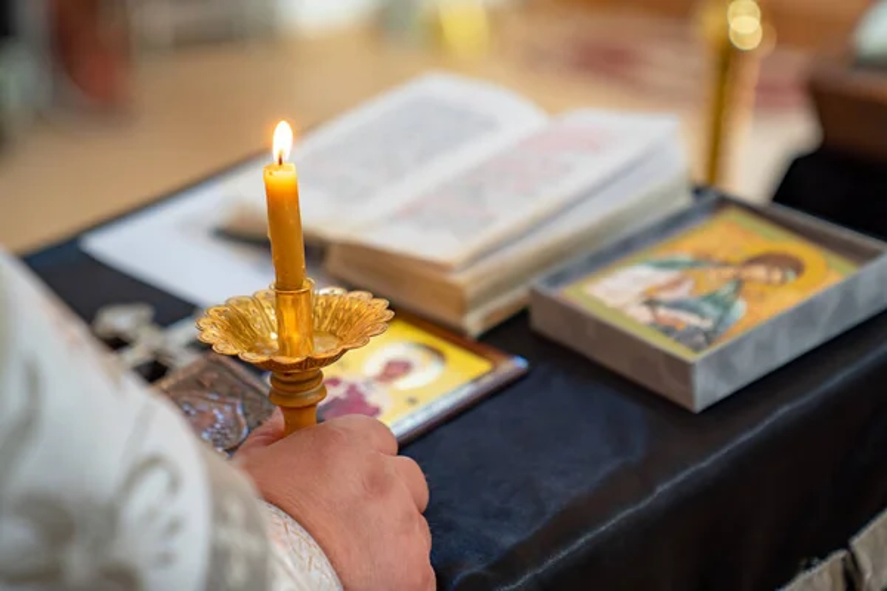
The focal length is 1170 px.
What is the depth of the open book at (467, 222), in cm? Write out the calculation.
Opposite edges: (300, 199), (689, 199)
Actual size ~ 33.4 cm
Size in pixels = 689 - 300 = 389 px
Distance from the camera = focal length * actual size / size in pixels = 1170 * 33.4 / 389 = 100.5 cm
